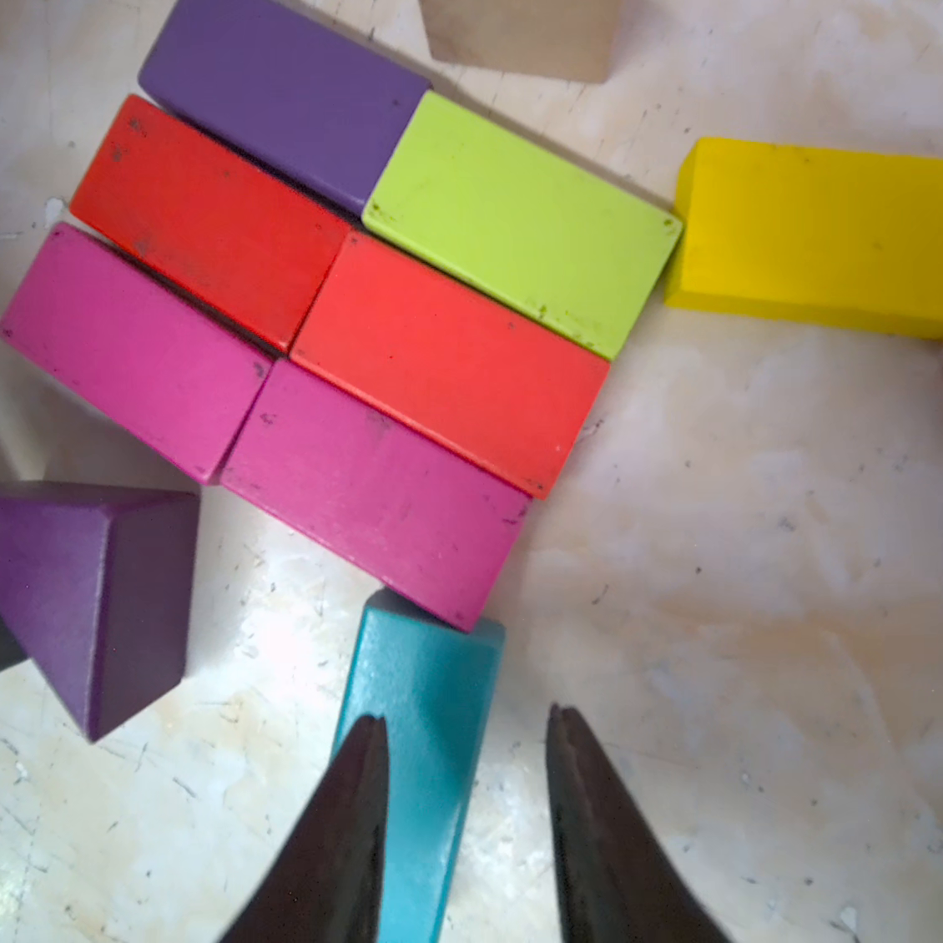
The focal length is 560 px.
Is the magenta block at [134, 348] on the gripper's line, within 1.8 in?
Nope.
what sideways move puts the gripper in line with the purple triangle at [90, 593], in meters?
Left by 0.071 m.
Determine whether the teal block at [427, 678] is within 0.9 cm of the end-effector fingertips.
Nope.
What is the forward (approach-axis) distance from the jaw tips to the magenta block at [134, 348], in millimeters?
54 mm.
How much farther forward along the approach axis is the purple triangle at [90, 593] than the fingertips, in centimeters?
1.8 cm.
